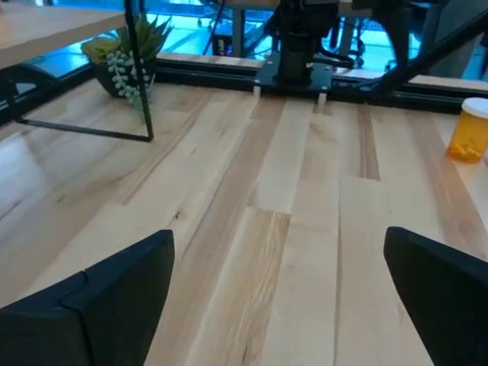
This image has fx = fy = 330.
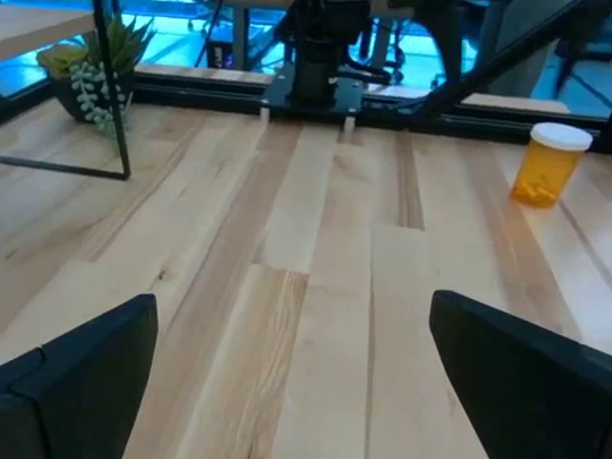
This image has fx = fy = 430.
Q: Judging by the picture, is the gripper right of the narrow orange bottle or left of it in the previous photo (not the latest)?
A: left
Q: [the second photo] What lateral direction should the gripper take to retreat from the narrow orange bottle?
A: left
